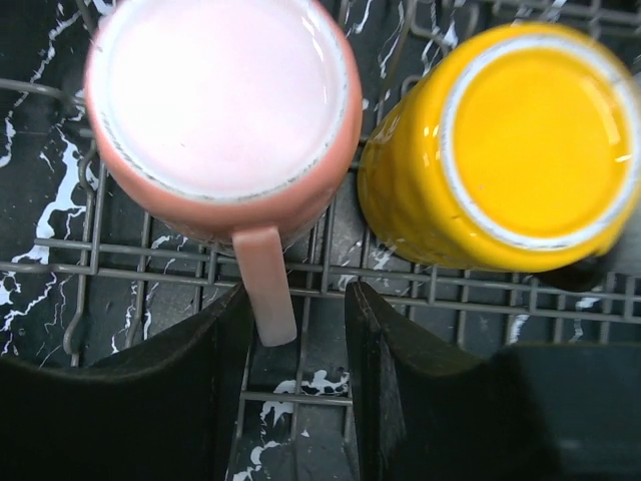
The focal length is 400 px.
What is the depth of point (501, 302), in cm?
22.3
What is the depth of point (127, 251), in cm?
20.0
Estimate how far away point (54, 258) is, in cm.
20.1
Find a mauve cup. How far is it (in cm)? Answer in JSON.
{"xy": [223, 102], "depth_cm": 10.7}
